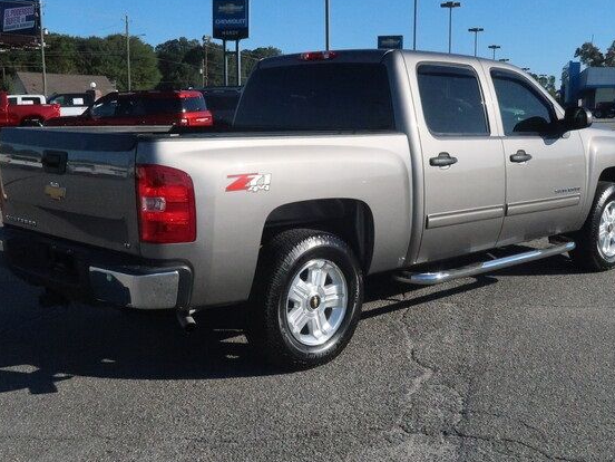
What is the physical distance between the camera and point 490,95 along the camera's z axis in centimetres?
593

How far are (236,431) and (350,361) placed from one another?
1.19 m

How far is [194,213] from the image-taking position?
401 centimetres

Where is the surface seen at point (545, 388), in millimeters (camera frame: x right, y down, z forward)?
(1355, 898, 4409)

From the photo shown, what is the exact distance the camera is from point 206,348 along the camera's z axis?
17.1 feet

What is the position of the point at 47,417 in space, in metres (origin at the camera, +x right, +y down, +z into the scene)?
(-1.37, 0.98, 4.11)

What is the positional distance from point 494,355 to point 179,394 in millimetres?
2010

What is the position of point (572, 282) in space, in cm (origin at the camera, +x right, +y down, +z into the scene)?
(234, 46, 684)

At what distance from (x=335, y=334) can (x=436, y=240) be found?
106 cm

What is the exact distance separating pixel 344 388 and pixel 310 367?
34 cm

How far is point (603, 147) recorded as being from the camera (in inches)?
271

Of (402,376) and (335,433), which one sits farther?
(402,376)

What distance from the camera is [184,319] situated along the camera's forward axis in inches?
172

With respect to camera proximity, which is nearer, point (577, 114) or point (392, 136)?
point (392, 136)

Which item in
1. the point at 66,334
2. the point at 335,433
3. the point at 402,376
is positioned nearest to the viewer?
the point at 335,433

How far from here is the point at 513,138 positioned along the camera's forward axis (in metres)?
5.93

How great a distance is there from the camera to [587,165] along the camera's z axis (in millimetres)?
6681

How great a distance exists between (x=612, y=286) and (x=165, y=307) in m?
4.33

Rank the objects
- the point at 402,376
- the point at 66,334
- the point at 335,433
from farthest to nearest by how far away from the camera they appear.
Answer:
the point at 66,334, the point at 402,376, the point at 335,433

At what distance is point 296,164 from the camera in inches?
175

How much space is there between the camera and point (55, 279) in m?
4.54

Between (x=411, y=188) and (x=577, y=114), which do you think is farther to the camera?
(x=577, y=114)

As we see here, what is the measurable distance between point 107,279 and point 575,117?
13.4 feet
